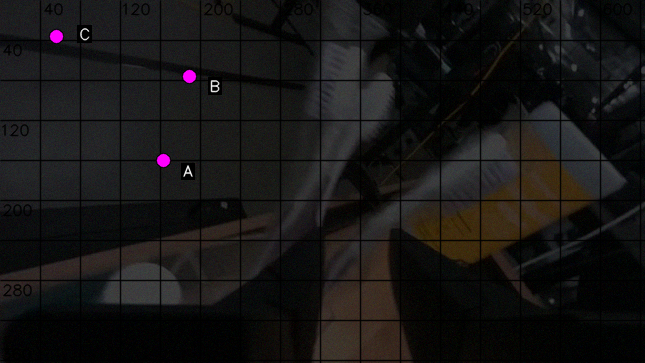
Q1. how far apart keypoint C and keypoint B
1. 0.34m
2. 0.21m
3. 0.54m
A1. 3. 0.54m

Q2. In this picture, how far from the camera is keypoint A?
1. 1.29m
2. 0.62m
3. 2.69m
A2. 1. 1.29m

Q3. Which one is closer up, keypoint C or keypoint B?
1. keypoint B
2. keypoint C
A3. 2. keypoint C

